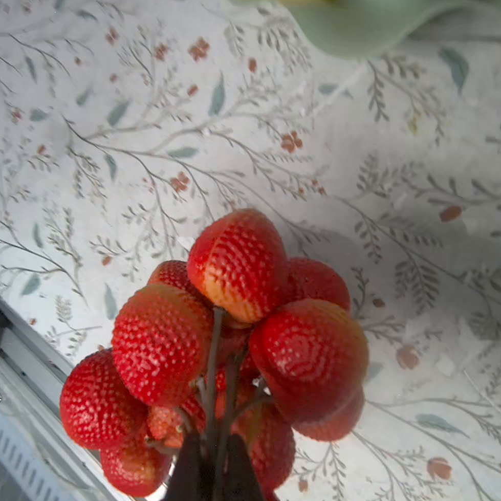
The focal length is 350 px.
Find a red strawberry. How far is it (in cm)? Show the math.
Pixel: (102, 413)
Edge pixels: (74, 368), (121, 444)
Size in pixels = √((121 - 74)² + (444 - 368)²) = 89 px
True size ≈ 2.9 cm
Depth = focal length · true size / size in pixels = 350 · 2.9 / 89 = 11.4 cm
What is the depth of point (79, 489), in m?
0.298
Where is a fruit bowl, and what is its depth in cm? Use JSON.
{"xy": [388, 1], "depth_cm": 20.7}
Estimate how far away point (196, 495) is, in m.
0.067
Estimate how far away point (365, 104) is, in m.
0.214
